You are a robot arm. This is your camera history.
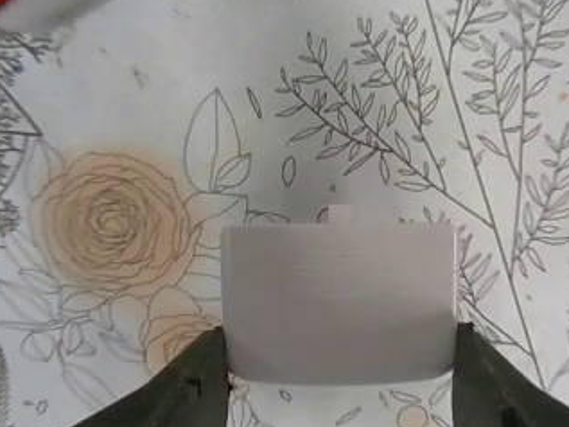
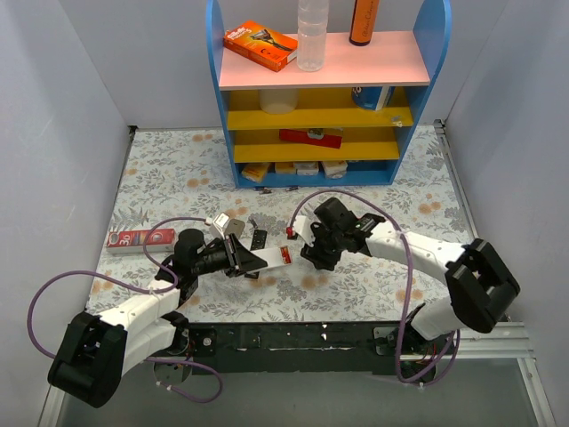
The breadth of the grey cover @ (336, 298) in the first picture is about five centimetres.
